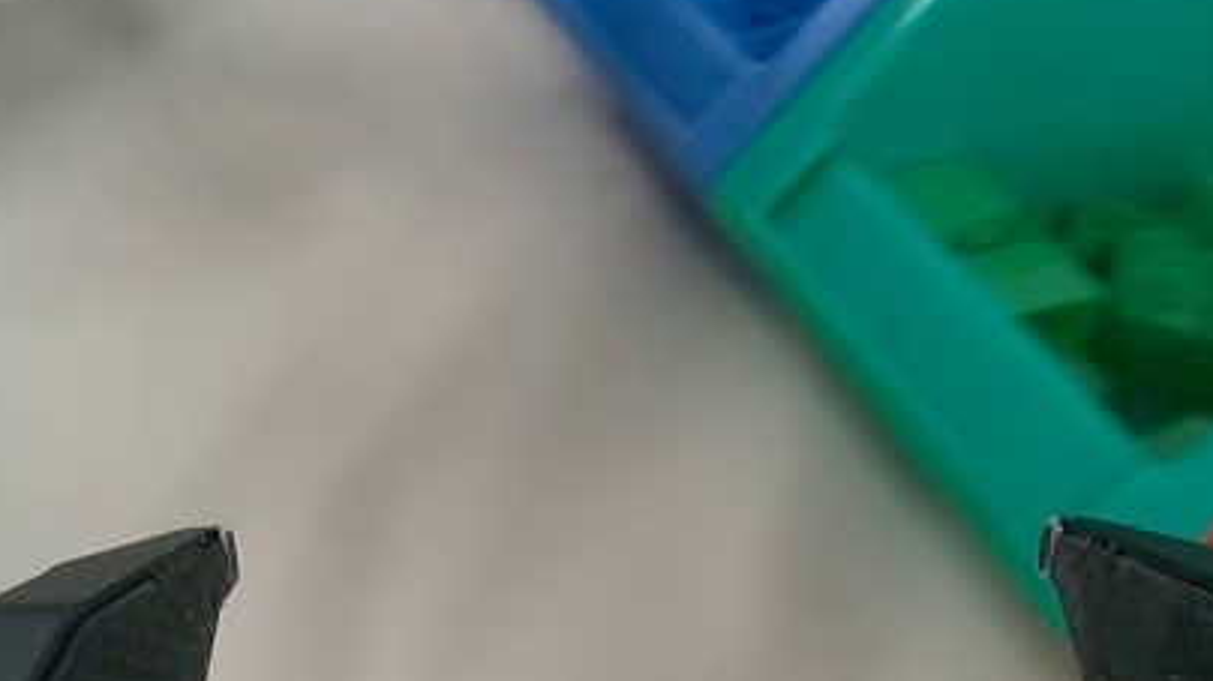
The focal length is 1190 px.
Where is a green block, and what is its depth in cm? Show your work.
Position in the image: (956, 196)
Endpoints: (922, 162), (1007, 242)
Span in pixels = sqrt((1007 - 922)^2 + (242 - 162)^2) = 117 px
Physical span: about 2.5 cm
Depth = focal length * physical span / span in pixels = 1190 * 2.5 / 117 = 25.4 cm
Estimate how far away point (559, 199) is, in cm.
29.9
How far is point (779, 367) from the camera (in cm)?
26.1
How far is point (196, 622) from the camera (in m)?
0.092
